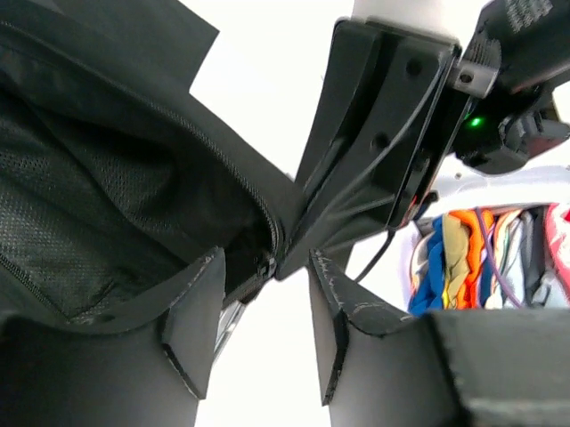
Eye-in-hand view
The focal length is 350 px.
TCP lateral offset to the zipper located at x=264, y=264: 0.001 m to the left
